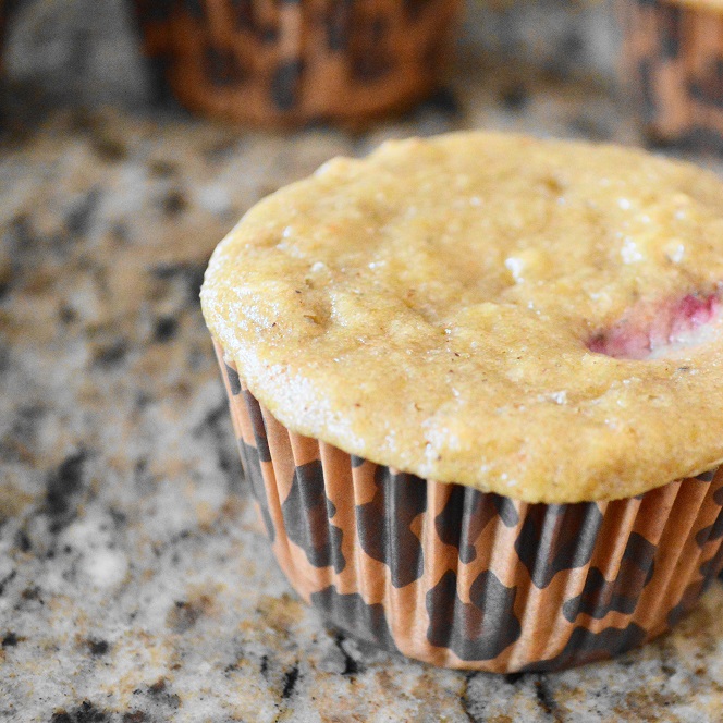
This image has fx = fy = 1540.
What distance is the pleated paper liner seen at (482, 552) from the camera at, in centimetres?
~17.1 cm.
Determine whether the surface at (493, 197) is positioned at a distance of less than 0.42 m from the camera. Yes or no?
Yes.
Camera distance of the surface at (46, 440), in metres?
~0.213 m.
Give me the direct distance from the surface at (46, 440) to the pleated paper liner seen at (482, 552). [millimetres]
~76 mm.
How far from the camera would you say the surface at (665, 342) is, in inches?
~7.1 in.
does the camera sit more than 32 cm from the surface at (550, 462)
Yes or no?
No.
